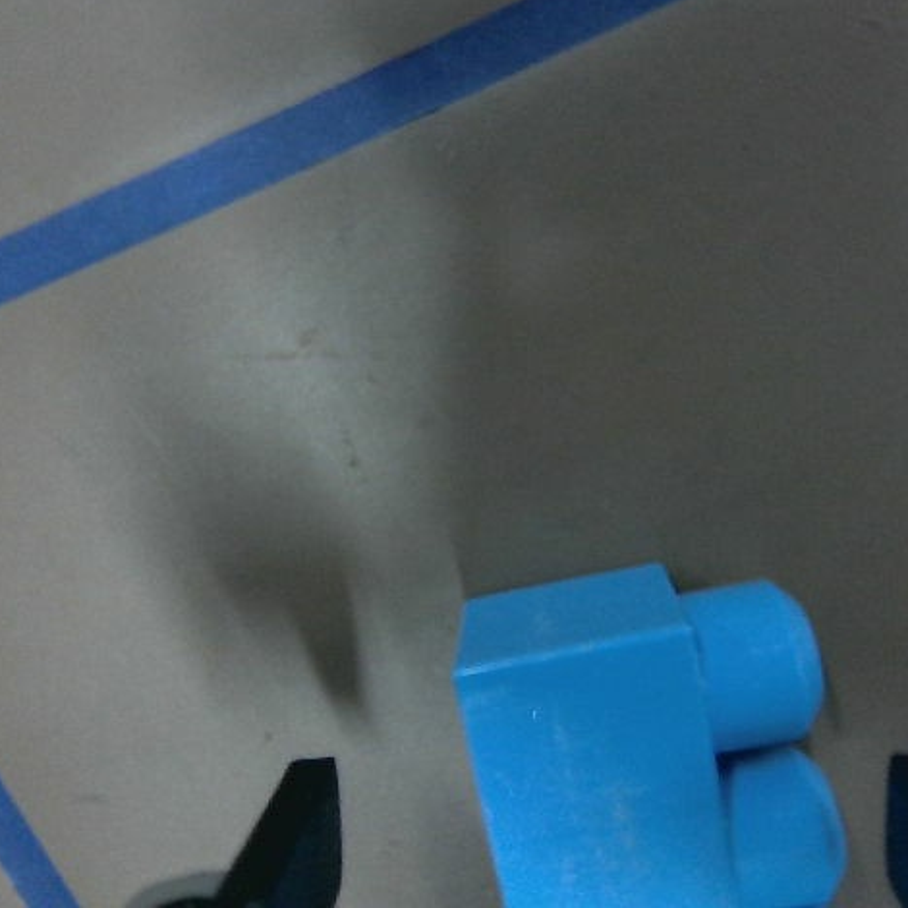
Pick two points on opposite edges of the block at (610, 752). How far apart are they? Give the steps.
Physical size ≈ 5.5 cm
Opposite edges: (473, 772), (812, 725)
Size in pixels = sqrt((812 - 473)^2 + (772 - 725)^2) = 342 px
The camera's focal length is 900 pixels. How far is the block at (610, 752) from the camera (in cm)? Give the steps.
Distance = focal length * physical size / size in pixels = 900 * 5.5 / 342 = 14.5 cm
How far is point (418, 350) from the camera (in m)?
0.157
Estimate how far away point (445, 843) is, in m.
0.177
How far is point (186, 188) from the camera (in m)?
0.150
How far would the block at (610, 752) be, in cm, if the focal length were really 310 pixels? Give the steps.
Distance = focal length * physical size / size in pixels = 310 * 5.5 / 342 = 5.0 cm
